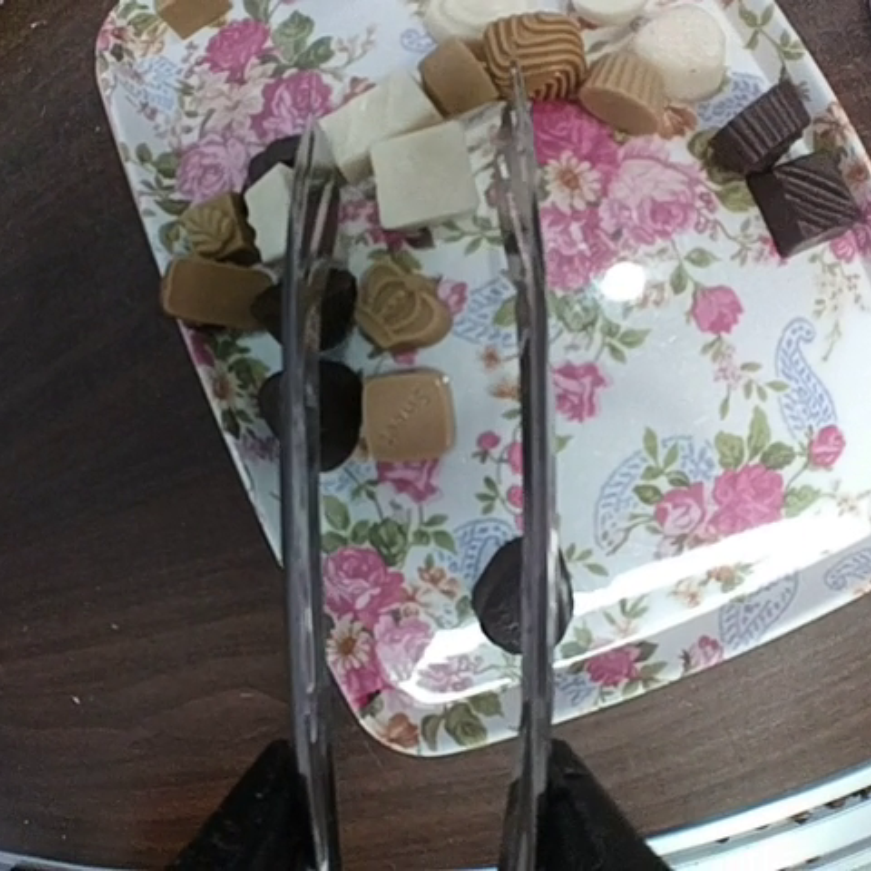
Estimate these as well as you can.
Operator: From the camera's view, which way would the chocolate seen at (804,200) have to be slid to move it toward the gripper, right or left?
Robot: Left.
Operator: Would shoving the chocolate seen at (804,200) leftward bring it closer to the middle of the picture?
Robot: Yes.
